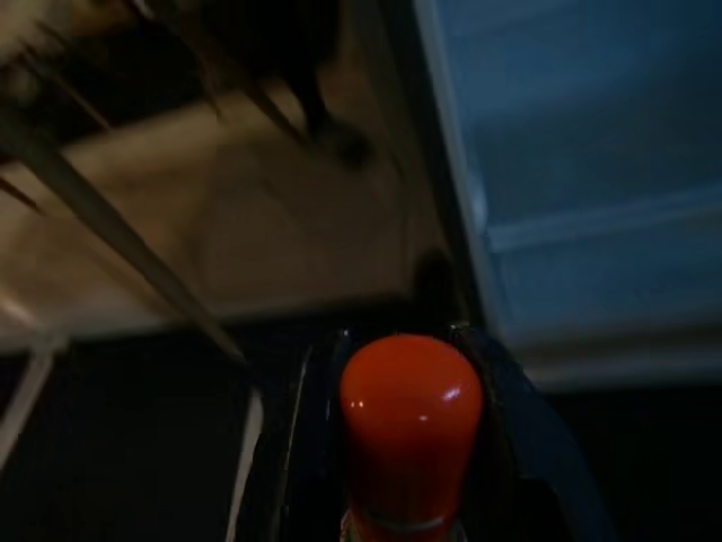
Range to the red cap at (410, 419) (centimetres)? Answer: 6.9 cm from the camera.
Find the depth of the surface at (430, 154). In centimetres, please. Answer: Roughly 42.0 cm from the viewpoint.
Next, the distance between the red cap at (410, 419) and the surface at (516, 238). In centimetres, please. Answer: Close to 49.0 cm.
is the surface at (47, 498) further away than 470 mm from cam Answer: Yes.
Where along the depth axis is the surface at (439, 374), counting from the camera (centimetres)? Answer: 7.4 cm.
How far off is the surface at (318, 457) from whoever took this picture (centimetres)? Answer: About 6.7 cm from the camera.
